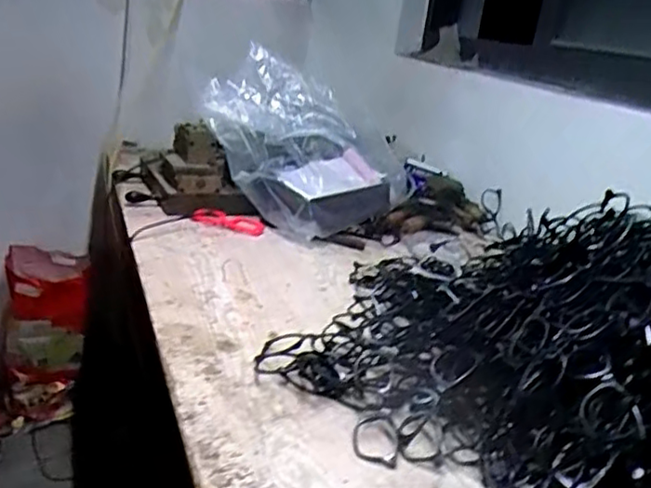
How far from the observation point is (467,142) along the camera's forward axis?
1.95 metres

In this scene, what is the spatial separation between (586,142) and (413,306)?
3.466 ft

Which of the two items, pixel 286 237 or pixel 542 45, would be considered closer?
pixel 286 237

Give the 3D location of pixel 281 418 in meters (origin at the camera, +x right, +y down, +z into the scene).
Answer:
(-0.056, 0.222, 0.823)

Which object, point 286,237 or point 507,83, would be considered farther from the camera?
point 507,83

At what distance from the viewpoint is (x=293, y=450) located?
76.5cm

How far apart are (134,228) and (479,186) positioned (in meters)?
1.11

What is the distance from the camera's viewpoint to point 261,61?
1.34 meters

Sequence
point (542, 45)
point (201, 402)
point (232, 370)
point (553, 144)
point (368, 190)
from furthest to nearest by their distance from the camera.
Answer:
point (553, 144) → point (542, 45) → point (368, 190) → point (232, 370) → point (201, 402)

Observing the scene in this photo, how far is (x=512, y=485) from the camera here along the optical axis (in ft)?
2.37

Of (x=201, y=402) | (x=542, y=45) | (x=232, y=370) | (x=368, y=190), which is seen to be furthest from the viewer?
(x=542, y=45)

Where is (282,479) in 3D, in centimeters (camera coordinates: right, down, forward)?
(-4.7, 25.7, 70.6)

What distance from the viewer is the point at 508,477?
73.3 cm

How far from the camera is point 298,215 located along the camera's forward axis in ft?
4.61

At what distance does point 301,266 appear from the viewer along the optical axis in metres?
1.34

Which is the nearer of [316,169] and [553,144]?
[316,169]

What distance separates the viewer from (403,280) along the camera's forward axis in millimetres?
1109

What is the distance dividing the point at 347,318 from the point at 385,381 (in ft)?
0.62

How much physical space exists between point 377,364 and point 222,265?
18.32 inches

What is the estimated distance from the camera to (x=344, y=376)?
0.89 meters

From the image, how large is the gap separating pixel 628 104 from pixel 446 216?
0.59 m

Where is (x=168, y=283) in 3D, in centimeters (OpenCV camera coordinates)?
(-27.6, 6.9, 113.6)

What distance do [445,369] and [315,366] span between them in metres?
0.18
